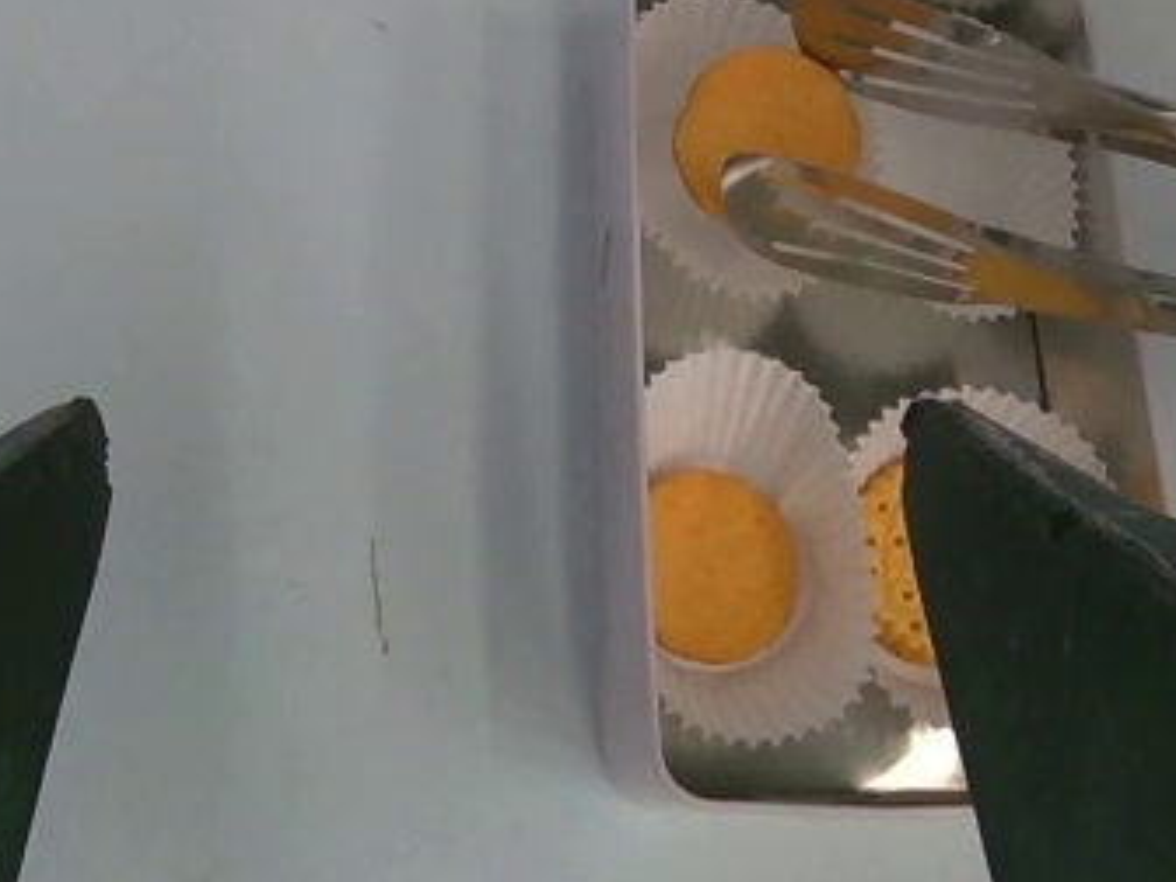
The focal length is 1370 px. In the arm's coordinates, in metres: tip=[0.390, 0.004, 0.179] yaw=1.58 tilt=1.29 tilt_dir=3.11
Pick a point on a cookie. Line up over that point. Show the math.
Cookie: at (726, 551)
Where the gripper would land: (424, 656)
Error right in the image ≈ 0.068 m
Error up in the image ≈ 0.022 m
Image right, in the arm's axes = (cos(yaw), sin(yaw)) = (cos(1.58), sin(1.58)) = (-0.009, 1.000)
Image up, in the arm's axes = (-sin(yaw), cos(yaw)) = (-1.000, -0.009)
Move = error right * image right + error up * image up = 0.068 * (-0.009, 1.000) + 0.022 * (-1.000, -0.009) = (-0.023, 0.068) m
Target = tip + move = (0.390, 0.004) + (-0.023, 0.068) = (0.367, 0.072) m
Length of the move = sqrt((-0.023)^2 + 0.068^2) = 0.072 m
Lined up to begin with (within 0.02 m)? 0.072 >= 0.02, so no
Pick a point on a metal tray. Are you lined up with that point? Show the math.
Metal tray: at (880, 757)
Where the gripper would land: (424, 656)
Error right in the image ≈ 0.096 m
Error up in the image ≈ -0.023 m
Image right, in the arm's axes = (cos(yaw), sin(yaw)) = (cos(1.58), sin(1.58)) = (-0.009, 1.000)
Image up, in the arm's axes = (-sin(yaw), cos(yaw)) = (-1.000, -0.009)
Move = error right * image right + error up * image up = 0.096 * (-0.009, 1.000) + (-0.023) * (-1.000, -0.009) = (0.022, 0.096) m
Target = tip + move = (0.390, 0.004) + (0.022, 0.096) = (0.412, 0.100) m
Length of the move = sqrt(0.022^2 + 0.096^2) = 0.098 m
Lined up (within 0.02 m)? 0.098 >= 0.02, so no
